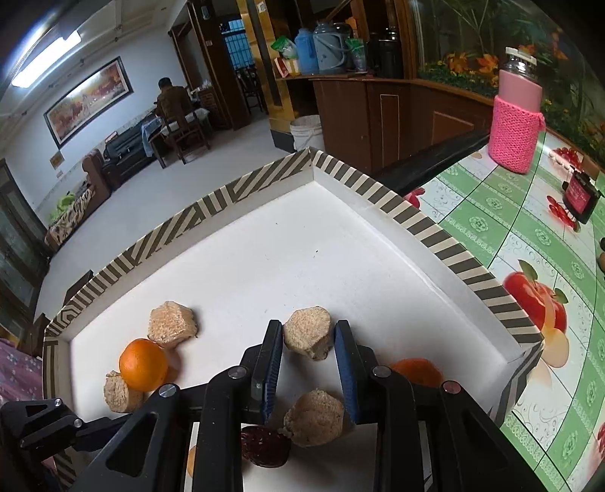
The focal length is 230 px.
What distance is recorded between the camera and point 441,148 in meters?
0.25

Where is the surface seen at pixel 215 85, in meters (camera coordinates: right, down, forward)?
(-1.246, -2.582, 2.339)

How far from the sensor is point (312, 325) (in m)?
0.11

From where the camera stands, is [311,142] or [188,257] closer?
[188,257]

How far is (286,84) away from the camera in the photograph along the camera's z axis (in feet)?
4.47

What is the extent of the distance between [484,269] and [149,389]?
202 millimetres

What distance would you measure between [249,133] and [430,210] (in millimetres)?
3112

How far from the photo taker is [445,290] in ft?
0.41

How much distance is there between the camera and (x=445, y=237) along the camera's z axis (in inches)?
4.53

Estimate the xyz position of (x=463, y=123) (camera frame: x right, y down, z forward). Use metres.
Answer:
(0.756, -0.695, 0.755)

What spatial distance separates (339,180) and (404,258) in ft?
0.26

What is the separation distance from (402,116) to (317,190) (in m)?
1.22

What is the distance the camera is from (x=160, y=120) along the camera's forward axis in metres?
2.22

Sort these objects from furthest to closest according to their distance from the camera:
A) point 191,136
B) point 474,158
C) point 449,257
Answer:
point 191,136 → point 474,158 → point 449,257

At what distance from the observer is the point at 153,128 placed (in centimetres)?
226.8

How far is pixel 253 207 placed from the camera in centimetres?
19.3

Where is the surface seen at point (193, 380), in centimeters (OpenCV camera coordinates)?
(-6.7, 6.8, 11.9)

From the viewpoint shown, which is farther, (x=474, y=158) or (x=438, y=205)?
(x=474, y=158)

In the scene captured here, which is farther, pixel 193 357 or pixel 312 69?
pixel 312 69

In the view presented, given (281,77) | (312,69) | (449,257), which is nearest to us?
(449,257)

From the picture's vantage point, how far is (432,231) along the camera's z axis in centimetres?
12.2

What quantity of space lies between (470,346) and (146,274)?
244 millimetres

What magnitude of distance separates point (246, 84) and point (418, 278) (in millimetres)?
4347
